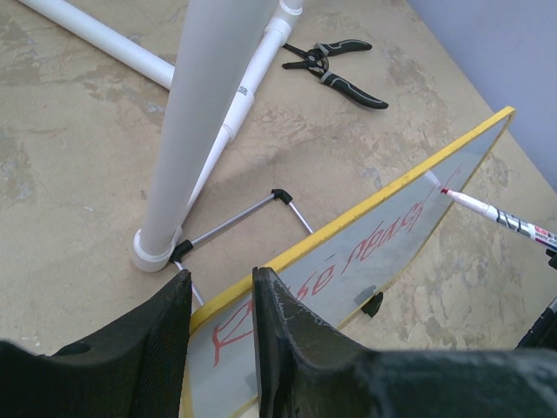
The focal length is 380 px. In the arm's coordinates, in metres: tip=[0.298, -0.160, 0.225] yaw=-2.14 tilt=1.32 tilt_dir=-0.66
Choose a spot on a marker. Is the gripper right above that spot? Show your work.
Marker: at (553, 241)
Spot straight below the gripper: (160, 340)
Gap right in the picture ~ 0.240 m
Gap up in the picture ~ 0.052 m
Picture right, in the arm's axes = (cos(yaw), sin(yaw)) = (cos(-2.14), sin(-2.14)) = (-0.539, -0.842)
Picture up, in the arm's axes = (-sin(yaw), cos(yaw)) = (0.842, -0.539)
Move = gap right * picture right + gap up * picture up = 0.240 * (-0.539, -0.842) + 0.052 * (0.842, -0.539) = (-0.086, -0.230) m
Goal = tip + move = (0.298, -0.160) + (-0.086, -0.230) = (0.212, -0.390) m
Distance to move = sqrt((-0.086)**2 + (-0.230)**2) = 0.246 m
Lined up (within 0.02 m)? 0.246 >= 0.02, so no
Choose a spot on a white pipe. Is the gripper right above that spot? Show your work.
White pipe: at (117, 50)
Spot straight below the gripper: (160, 340)
Gap right in the picture ~ -0.080 m
Gap up in the picture ~ 0.294 m
Picture right, in the arm's axes = (cos(yaw), sin(yaw)) = (cos(-2.14), sin(-2.14)) = (-0.539, -0.842)
Picture up, in the arm's axes = (-sin(yaw), cos(yaw)) = (0.842, -0.539)
Move = gap right * picture right + gap up * picture up = -0.080 * (-0.539, -0.842) + 0.294 * (0.842, -0.539) = (0.291, -0.091) m
Goal = tip + move = (0.298, -0.160) + (0.291, -0.091) = (0.589, -0.251) m
Distance to move = sqrt(0.291**2 + (-0.091)**2) = 0.305 m
Lined up (within 0.02 m)? 0.305 >= 0.02, so no
